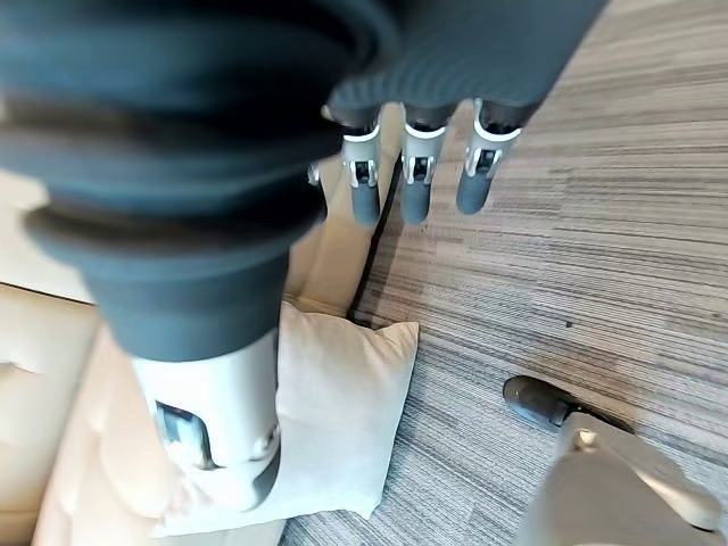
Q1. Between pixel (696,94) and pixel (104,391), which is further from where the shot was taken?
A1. pixel (104,391)

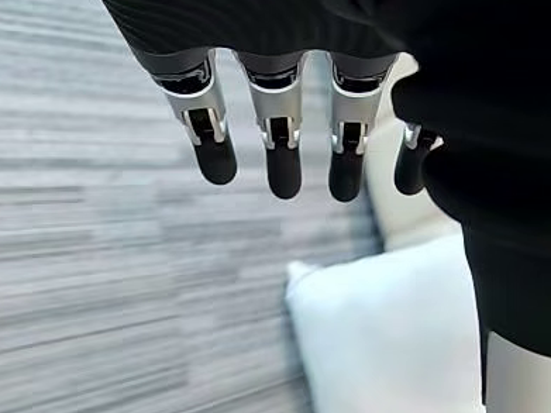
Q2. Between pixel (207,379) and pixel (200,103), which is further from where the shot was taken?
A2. pixel (207,379)

